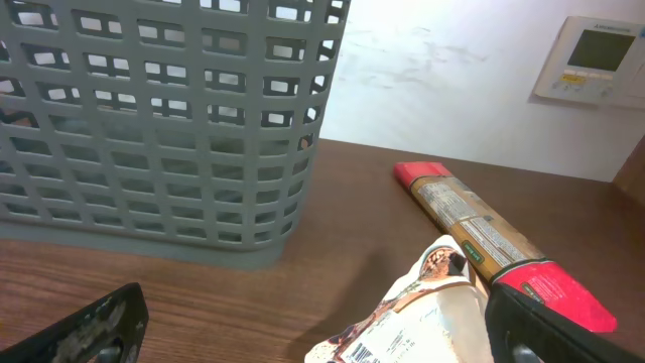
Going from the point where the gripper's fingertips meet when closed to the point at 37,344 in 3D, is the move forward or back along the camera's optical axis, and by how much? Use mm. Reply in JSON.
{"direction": "back", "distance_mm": 35}

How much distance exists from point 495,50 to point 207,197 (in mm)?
514

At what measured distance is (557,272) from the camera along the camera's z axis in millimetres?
328

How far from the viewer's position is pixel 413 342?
21.2 cm

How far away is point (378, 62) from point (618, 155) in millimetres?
491

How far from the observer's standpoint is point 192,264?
31.6cm

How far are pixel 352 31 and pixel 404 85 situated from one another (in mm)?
127

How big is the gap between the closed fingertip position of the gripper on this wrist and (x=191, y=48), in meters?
0.161

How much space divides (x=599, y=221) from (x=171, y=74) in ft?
2.016

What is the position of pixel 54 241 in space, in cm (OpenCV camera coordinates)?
(-24.9, 5.7, 30.5)

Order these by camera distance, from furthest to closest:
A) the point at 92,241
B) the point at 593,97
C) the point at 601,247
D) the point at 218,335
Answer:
the point at 593,97
the point at 601,247
the point at 92,241
the point at 218,335

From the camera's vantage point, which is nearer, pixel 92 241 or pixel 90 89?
pixel 90 89

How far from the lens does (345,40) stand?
53.4 cm

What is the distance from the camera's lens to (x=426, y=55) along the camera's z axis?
53.8cm

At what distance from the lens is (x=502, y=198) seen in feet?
1.705

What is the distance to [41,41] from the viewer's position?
0.188 m

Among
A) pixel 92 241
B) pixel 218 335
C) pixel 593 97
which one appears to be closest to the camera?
pixel 218 335

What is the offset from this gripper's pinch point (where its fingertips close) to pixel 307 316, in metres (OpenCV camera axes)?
(-0.010, 0.083, 0.191)

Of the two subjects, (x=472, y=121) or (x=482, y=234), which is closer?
(x=482, y=234)

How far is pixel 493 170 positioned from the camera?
0.605 metres

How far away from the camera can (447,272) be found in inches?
9.96

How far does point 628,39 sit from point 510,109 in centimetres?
18.1

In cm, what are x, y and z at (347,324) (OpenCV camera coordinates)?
(2.4, 12.5, 28.4)

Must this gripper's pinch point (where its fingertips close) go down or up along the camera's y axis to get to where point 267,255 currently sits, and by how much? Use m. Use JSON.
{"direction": "down", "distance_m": 0.037}

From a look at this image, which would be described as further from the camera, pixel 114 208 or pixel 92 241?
pixel 92 241

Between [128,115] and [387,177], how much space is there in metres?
0.389

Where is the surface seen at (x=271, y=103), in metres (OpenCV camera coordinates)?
(-0.031, -0.050, 0.210)
